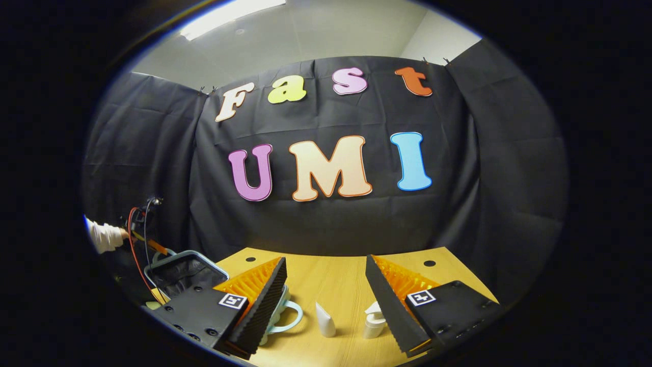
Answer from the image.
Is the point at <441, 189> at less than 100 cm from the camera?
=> Yep.
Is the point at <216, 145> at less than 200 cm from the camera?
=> Yep.
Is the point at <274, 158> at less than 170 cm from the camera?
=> Yep.
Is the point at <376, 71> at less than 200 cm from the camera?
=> Yep.
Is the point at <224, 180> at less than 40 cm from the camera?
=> Nope.
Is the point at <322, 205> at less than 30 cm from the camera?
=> Nope.
